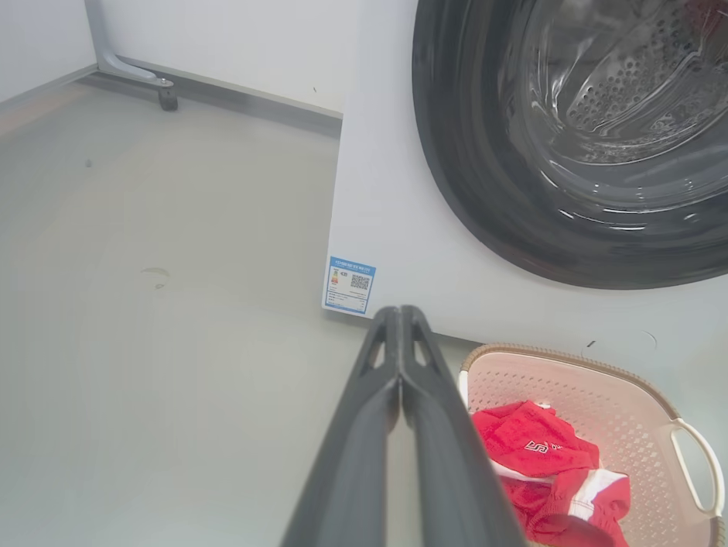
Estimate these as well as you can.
1. camera to the surface at 130,353 distance pls
a. 5.1 inches
b. 21.5 inches
c. 8.3 inches
d. 13.3 inches
b.
2. Would you say the surface at 152,22 or the surface at 50,284 is farther from the camera?
a. the surface at 152,22
b. the surface at 50,284
a.
3. What's the range from the camera to the surface at 173,239?
a. 14.7 inches
b. 28.5 inches
b.
4. What distance separates the surface at 162,314 from the surface at 152,22?
a. 16.8 inches
b. 35.9 inches
b.
5. Would the surface at 704,175 be farther from the viewpoint than the surface at 32,193?
a. No
b. Yes
a.
